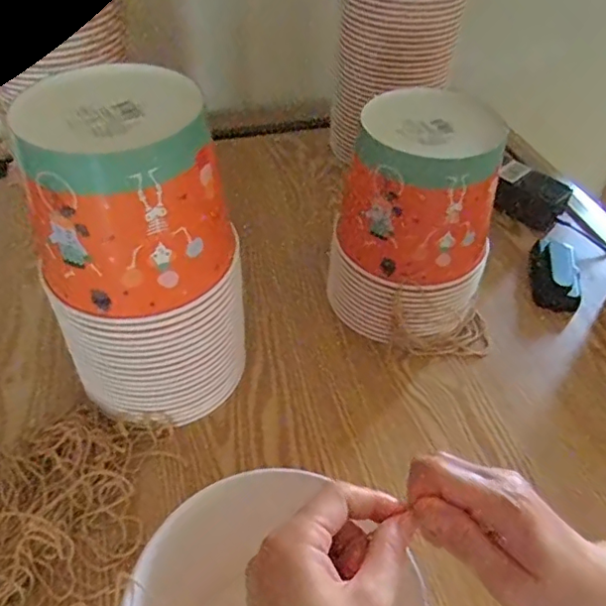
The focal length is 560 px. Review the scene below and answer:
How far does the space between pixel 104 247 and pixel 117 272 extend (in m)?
0.021

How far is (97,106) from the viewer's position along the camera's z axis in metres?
0.397

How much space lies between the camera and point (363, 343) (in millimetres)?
603

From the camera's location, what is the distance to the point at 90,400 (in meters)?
0.527

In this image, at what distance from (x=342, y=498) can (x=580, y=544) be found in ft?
0.415

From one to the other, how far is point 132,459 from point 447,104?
1.433 ft

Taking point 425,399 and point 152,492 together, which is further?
point 425,399

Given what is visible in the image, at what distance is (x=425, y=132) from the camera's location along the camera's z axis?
1.662ft

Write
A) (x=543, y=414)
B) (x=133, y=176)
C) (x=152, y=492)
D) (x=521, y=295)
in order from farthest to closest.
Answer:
(x=521, y=295) > (x=543, y=414) > (x=152, y=492) > (x=133, y=176)

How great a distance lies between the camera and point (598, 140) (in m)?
1.257

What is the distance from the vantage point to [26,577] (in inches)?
16.26

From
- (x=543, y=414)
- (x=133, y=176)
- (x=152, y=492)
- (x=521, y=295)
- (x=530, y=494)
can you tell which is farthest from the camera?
(x=521, y=295)

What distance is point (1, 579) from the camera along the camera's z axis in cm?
40.7

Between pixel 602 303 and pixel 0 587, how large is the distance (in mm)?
654

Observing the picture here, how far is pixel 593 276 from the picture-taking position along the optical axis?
0.687 meters

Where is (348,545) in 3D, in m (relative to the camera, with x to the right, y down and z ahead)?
(0.022, 0.118, 0.274)

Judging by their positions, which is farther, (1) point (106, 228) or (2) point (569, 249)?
(2) point (569, 249)

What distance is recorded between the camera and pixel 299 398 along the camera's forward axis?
0.554 meters

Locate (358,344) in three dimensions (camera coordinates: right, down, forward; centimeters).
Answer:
(6.0, 4.5, 60.2)

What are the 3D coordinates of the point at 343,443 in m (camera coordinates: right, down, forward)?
(0.038, 0.131, 0.524)

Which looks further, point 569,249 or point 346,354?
point 569,249

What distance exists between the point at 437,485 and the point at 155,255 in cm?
23.8

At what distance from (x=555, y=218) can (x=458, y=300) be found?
26.6 centimetres
